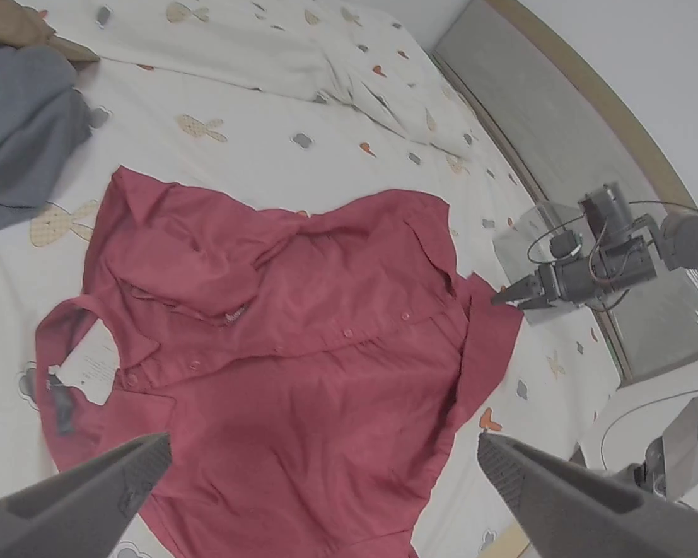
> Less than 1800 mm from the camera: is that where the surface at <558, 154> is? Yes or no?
Yes.
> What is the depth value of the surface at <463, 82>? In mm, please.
About 1170 mm.
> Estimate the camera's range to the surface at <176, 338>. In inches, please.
About 11.5 in.
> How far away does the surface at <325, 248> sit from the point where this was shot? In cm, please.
About 43.1 cm.
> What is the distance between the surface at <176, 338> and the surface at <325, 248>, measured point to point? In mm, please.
About 219 mm.
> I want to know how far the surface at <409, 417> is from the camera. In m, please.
About 0.390 m.
